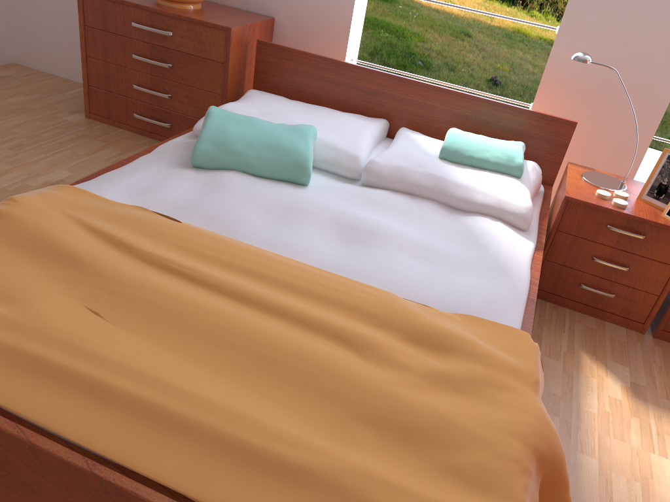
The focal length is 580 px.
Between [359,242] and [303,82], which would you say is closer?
[359,242]

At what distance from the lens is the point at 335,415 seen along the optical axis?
1113mm

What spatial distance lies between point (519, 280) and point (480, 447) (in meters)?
0.71

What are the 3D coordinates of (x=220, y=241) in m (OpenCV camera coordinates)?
(-0.30, -0.03, 1.54)

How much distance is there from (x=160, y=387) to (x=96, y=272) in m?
0.40

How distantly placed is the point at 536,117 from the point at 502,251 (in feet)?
2.72

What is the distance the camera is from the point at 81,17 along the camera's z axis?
272 centimetres

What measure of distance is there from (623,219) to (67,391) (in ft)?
5.76

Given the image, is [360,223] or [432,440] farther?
[360,223]

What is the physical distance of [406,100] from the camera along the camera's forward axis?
98.5 inches

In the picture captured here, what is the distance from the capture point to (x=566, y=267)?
211 cm

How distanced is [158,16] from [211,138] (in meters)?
0.99

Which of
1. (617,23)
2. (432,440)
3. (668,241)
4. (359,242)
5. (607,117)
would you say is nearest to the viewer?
(432,440)

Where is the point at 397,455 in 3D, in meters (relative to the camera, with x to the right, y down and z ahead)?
(0.11, 0.37, 1.06)

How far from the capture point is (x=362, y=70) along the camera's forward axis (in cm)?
251

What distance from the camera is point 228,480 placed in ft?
3.19

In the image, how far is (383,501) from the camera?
960 millimetres

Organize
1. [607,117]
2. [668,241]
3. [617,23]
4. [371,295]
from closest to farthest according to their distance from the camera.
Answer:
[371,295], [668,241], [617,23], [607,117]

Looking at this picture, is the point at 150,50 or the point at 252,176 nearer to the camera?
the point at 252,176

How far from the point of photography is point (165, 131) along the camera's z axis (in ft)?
9.33

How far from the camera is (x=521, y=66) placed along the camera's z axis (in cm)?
445

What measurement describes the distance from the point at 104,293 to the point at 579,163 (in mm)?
2125

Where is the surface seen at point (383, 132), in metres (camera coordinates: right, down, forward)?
(0.21, -0.51, 2.47)
